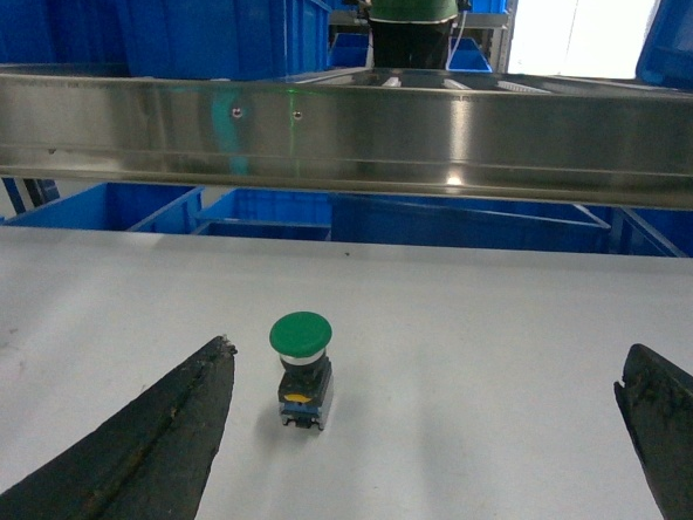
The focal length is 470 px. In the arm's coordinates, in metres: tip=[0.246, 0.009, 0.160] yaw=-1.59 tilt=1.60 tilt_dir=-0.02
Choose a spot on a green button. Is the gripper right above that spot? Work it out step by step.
Green button: pixel (300, 361)
Going straight down, the gripper lands: below the image
Gap right in the image ≈ -0.058 m
Gap up in the image ≈ 0.134 m
Image right, in the arm's axes = (cos(yaw), sin(yaw)) = (cos(-1.59), sin(-1.59)) = (-0.019, -1.000)
Image up, in the arm's axes = (-sin(yaw), cos(yaw)) = (1.000, -0.019)
Move = gap right * image right + gap up * image up = -0.058 * (-0.019, -1.000) + 0.134 * (1.000, -0.019) = (0.135, 0.055) m
Goal = tip + move = (0.246, 0.009) + (0.135, 0.055) = (0.381, 0.064) m
Distance to move = sqrt(0.135^2 + 0.055^2) = 0.146 m
Lined up (within 0.02 m)? 0.146 >= 0.02, so no
